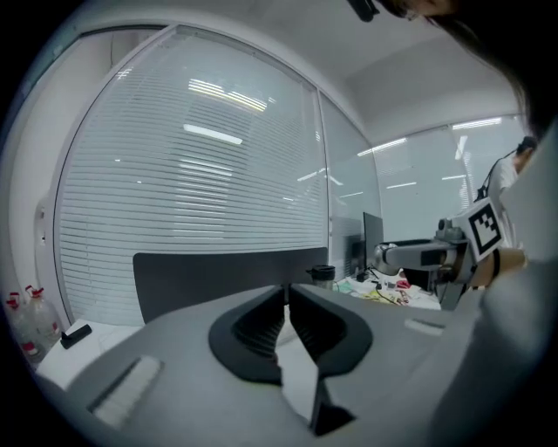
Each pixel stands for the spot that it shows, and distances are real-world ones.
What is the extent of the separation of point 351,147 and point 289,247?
45.96 inches

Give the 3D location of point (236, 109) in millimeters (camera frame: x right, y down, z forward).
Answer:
(-190, -490, 455)

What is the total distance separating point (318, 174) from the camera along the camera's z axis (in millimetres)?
731

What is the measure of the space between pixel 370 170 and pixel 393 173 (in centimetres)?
38.4

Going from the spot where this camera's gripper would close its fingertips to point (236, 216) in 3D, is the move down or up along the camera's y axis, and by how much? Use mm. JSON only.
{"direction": "up", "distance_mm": 70}

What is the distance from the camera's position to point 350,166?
39.11 inches

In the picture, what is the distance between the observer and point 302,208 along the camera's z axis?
2.087 ft

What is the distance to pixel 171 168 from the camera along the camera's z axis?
1.071ft

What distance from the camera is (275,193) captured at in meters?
0.549

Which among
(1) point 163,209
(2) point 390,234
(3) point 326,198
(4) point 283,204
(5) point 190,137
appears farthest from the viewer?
(2) point 390,234

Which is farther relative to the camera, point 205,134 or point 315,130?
point 315,130

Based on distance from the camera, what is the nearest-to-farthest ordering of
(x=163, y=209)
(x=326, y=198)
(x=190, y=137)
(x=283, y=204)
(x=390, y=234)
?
1. (x=163, y=209)
2. (x=190, y=137)
3. (x=283, y=204)
4. (x=326, y=198)
5. (x=390, y=234)

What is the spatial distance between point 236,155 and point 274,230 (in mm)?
328

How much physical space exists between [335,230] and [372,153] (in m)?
1.599

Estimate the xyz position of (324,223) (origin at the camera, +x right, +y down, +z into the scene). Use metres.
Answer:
(0.254, 0.008, 0.730)

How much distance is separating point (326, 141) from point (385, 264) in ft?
2.980

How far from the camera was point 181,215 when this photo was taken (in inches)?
13.64

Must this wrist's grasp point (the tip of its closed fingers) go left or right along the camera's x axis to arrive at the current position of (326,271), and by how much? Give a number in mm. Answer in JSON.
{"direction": "right", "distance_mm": 161}

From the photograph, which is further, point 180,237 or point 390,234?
point 390,234

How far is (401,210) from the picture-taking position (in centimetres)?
125.6

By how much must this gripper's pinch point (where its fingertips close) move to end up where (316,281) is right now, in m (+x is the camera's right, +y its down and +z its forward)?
(0.124, 0.169, 0.345)

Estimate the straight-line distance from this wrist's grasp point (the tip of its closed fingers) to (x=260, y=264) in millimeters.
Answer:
363

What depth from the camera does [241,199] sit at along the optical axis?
1.525ft

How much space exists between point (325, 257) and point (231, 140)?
702 millimetres

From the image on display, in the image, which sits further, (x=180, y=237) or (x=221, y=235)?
(x=221, y=235)

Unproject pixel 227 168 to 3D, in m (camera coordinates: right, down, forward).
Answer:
(-0.191, -0.190, 0.435)

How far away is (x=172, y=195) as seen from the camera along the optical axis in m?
0.330
